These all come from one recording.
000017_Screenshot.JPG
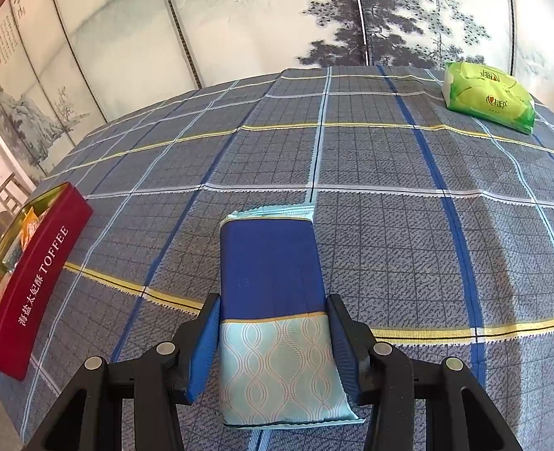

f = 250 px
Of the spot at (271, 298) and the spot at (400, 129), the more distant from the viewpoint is the spot at (400, 129).
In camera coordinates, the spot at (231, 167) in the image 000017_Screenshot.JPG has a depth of 240 mm.
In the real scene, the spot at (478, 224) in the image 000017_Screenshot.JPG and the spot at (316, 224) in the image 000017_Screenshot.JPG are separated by 118 mm, point to point.
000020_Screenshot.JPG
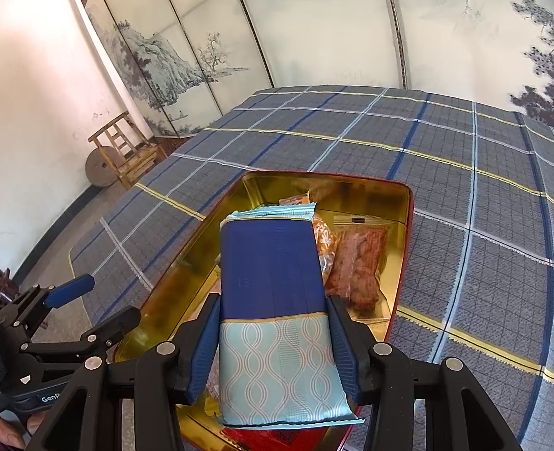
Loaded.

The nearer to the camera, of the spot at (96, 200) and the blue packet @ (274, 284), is the blue packet @ (274, 284).
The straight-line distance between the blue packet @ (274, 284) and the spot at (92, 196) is 3194 mm.
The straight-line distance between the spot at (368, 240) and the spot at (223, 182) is 241 mm.
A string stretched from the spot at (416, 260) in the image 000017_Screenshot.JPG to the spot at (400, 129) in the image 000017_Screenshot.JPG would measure 164 mm.
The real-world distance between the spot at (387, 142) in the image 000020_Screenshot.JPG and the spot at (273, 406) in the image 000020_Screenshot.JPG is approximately 353 mm.
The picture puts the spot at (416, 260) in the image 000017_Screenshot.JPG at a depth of 132 mm.
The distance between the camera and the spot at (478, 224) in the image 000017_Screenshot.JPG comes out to 135 mm.
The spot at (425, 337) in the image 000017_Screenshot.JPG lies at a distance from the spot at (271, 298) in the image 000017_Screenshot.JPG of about 81 mm.
